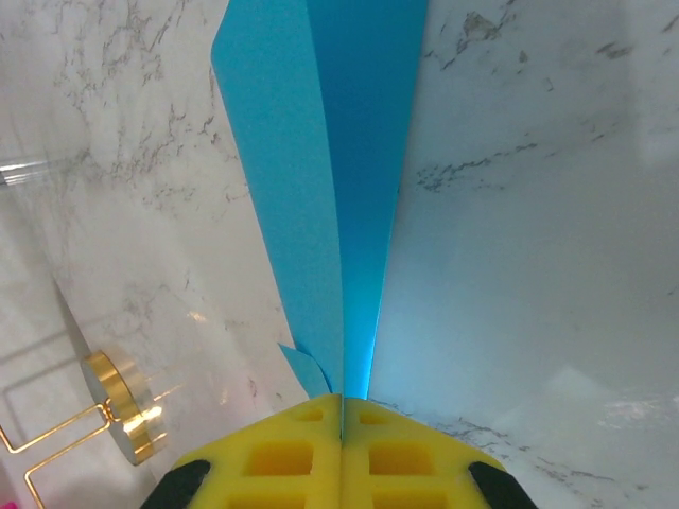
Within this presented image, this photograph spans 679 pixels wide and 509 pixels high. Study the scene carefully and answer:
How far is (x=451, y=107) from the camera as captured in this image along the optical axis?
95 millimetres

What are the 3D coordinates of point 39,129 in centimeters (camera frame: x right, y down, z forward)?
(-26.2, -11.2, 36.2)

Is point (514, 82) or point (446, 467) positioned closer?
point (446, 467)

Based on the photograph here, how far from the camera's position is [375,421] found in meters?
0.078

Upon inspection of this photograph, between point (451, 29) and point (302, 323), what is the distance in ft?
0.371

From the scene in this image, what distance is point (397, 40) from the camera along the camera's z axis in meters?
0.094

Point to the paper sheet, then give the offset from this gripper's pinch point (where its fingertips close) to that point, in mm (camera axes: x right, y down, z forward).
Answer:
(324, 160), offset (-5, -63, 22)

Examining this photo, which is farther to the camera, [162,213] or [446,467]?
[162,213]

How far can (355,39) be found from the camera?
9.5 centimetres

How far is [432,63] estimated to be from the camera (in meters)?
0.094

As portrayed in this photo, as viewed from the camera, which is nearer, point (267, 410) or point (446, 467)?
point (446, 467)

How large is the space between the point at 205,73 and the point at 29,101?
294 millimetres

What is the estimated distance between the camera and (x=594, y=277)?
8.6cm

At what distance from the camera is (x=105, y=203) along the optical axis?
11.84 inches

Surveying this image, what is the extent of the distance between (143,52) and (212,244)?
9.1 cm

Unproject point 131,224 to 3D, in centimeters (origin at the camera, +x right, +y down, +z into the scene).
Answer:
(-13.9, -2.3, 27.8)

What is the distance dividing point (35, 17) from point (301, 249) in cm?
26.7

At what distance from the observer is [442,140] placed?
0.099 metres
